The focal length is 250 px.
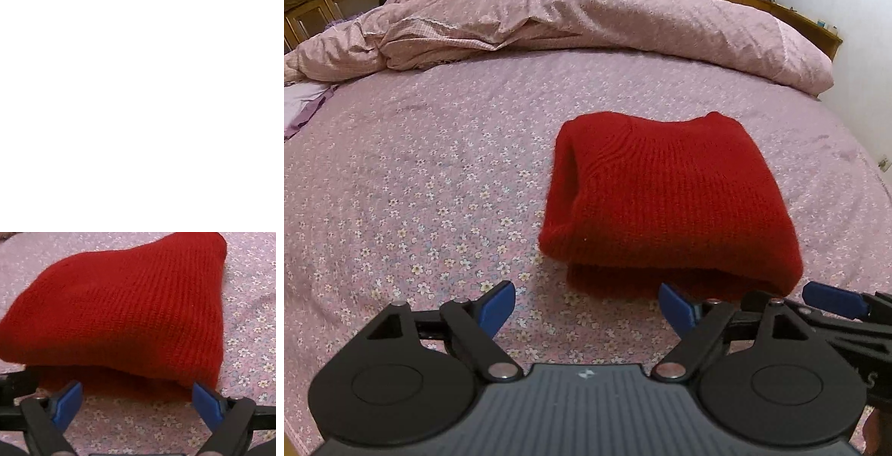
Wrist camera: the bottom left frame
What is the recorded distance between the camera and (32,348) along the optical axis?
0.21 metres

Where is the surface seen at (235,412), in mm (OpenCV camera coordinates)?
(34, 25, 83)

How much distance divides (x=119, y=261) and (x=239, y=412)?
21.5 cm

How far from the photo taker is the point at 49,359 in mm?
209

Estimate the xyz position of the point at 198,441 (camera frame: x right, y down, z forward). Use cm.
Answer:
(5.3, 8.7, 20.8)

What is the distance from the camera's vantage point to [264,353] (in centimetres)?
24.2

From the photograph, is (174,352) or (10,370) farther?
(10,370)

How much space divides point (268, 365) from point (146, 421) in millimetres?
133

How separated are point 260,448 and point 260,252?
0.38 meters

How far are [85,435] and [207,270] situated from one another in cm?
20.6

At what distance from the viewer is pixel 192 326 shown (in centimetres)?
19.2

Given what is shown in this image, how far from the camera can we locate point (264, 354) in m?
0.24

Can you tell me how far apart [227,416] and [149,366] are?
113 mm

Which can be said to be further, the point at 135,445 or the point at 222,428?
the point at 135,445

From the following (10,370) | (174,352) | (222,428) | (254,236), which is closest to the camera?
(222,428)

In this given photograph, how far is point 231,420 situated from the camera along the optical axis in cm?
7.7

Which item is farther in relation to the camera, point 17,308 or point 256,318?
point 256,318

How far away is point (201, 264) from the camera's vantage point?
24.5cm

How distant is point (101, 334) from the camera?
0.19 metres

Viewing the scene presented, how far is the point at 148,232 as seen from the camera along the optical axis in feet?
1.57

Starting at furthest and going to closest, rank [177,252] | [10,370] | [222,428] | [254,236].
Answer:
[254,236] → [10,370] → [177,252] → [222,428]

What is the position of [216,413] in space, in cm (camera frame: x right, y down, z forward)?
(3.2, 2.9, 9.8)
